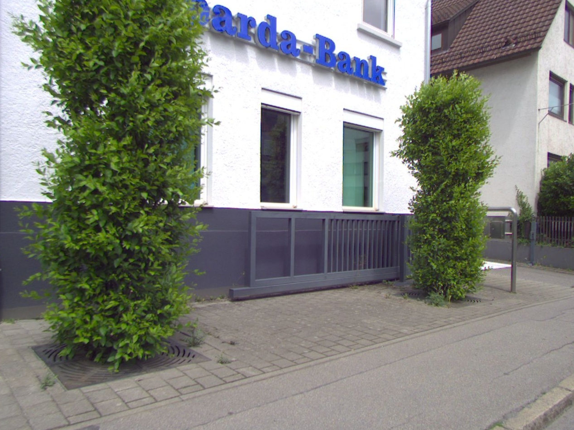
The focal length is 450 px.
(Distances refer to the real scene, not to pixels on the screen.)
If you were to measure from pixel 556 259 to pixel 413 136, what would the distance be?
906cm

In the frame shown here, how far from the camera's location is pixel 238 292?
6801mm

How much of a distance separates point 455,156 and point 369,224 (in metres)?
2.43

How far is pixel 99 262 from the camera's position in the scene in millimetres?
3893

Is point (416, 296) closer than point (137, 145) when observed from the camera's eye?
No

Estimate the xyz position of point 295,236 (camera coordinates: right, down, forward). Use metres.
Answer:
(0.15, 0.36, 8.08)

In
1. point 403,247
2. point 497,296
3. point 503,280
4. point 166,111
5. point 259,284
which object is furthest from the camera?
point 503,280

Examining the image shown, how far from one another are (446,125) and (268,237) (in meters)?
3.58

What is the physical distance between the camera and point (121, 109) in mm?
3836

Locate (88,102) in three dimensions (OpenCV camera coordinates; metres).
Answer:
(-1.76, -0.96, 3.98)

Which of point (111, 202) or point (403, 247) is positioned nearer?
point (111, 202)

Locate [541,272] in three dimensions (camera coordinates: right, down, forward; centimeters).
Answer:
(707, 155, 1258)

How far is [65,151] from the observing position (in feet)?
11.3

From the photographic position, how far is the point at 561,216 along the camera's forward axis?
14.2 metres

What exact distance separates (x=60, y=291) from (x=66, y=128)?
1.39 m

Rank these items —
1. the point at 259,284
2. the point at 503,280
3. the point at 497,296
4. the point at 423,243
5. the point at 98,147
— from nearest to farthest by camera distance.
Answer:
the point at 98,147 → the point at 259,284 → the point at 423,243 → the point at 497,296 → the point at 503,280

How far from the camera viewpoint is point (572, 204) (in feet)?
47.5

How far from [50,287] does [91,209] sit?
3.13ft

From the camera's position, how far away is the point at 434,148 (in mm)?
7904

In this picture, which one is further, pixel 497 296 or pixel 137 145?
pixel 497 296

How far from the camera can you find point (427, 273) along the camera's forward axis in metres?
7.85

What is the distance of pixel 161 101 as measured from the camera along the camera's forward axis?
399 centimetres

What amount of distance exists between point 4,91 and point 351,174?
6.44 metres
